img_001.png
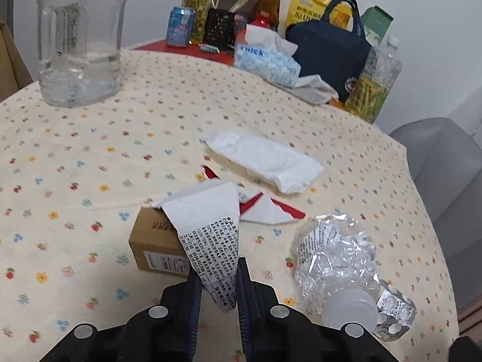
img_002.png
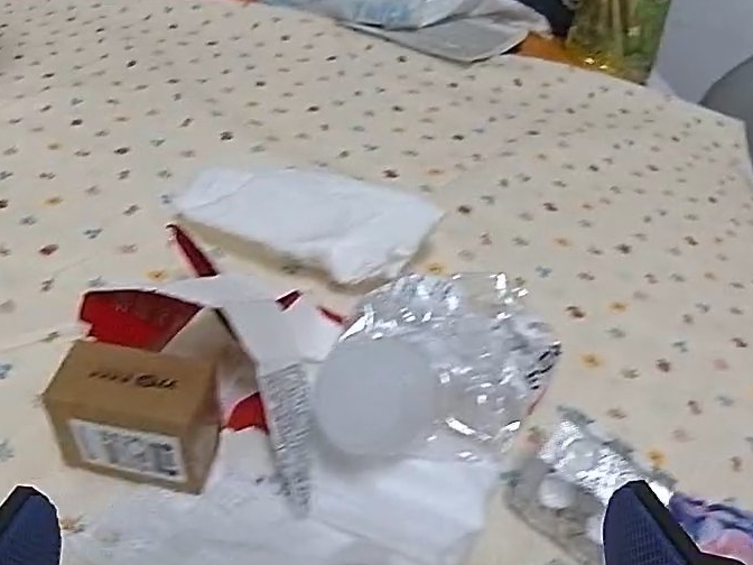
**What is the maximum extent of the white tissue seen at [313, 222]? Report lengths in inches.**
4.1

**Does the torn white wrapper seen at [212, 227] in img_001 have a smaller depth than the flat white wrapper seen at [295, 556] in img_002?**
yep

